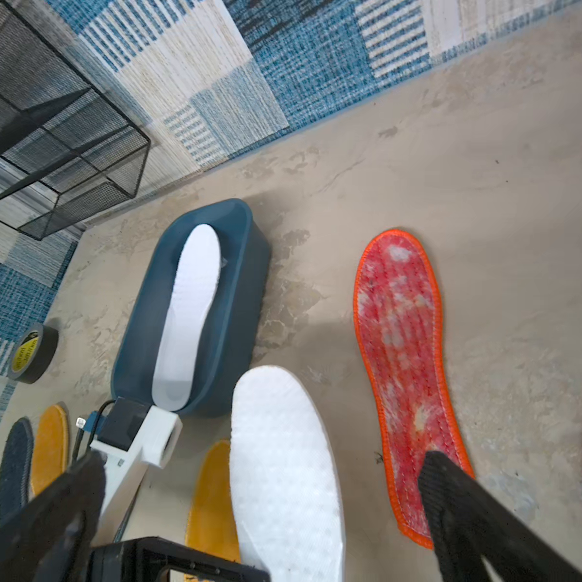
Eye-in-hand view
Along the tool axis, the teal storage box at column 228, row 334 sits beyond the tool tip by 21.6 cm.
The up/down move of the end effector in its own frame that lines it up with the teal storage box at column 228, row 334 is 10.0 cm down.
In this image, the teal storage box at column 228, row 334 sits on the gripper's left.
